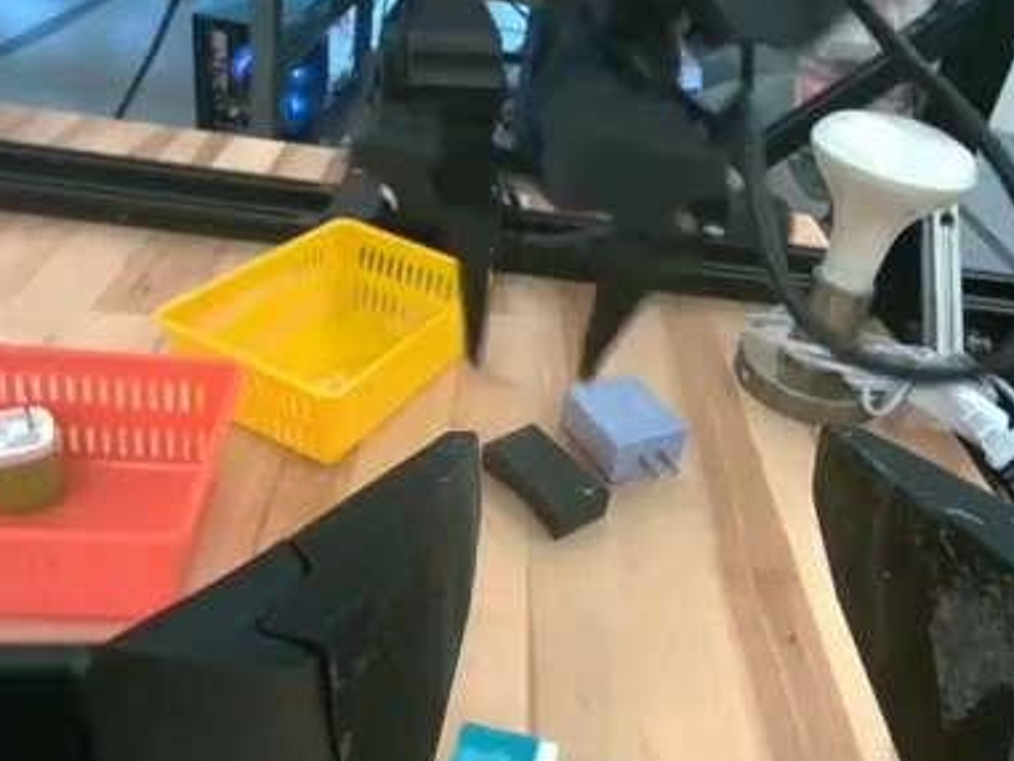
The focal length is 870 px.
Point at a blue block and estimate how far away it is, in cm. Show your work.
Position in the image: (624, 429)
Edge pixels: (577, 383), (667, 473)
Size in the image = √((667 − 577)² + (473 − 383)²) = 127 px
Real size ≈ 6.9 cm
Distance from the camera = focal length × real size / size in the image = 870 × 6.9 / 127 = 47.3 cm
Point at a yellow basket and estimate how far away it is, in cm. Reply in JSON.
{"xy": [336, 315], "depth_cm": 53.9}
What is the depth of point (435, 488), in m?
0.085
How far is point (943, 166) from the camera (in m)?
0.471
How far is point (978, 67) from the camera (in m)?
0.557
